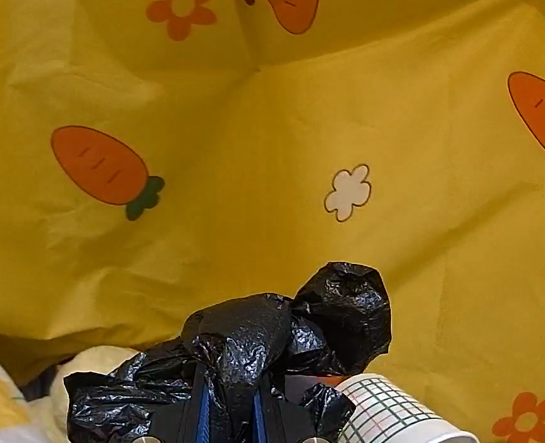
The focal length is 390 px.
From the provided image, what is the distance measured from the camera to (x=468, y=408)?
1.230 feet

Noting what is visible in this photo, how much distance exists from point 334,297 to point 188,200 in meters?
0.426

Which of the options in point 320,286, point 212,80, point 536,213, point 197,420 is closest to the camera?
point 197,420

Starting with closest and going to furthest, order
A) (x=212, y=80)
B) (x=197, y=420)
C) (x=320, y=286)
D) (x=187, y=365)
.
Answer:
1. (x=197, y=420)
2. (x=187, y=365)
3. (x=320, y=286)
4. (x=212, y=80)

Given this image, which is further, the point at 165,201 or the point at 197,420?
the point at 165,201

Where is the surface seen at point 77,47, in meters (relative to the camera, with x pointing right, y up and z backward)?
(-0.212, 0.207, -0.368)

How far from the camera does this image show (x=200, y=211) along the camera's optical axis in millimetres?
534

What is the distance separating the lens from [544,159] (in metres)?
0.337

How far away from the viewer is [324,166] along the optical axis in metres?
0.471

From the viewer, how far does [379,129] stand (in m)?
0.435

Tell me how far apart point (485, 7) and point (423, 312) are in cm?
37.2

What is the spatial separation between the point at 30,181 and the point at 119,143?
0.117 metres

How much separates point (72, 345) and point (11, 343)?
0.285 ft

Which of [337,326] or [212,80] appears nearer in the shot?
[337,326]

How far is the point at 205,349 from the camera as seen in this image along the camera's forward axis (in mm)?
104

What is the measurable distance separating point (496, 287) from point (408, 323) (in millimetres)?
114

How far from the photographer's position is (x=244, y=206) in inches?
20.52

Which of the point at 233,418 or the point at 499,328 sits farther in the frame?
the point at 499,328

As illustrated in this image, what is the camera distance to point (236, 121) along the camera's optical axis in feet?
1.708

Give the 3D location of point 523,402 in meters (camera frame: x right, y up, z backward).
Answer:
(0.298, -0.190, -0.339)

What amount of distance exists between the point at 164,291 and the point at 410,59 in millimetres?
456

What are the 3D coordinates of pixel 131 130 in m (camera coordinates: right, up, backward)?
(-0.167, 0.115, -0.439)

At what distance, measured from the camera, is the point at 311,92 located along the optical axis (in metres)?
0.482
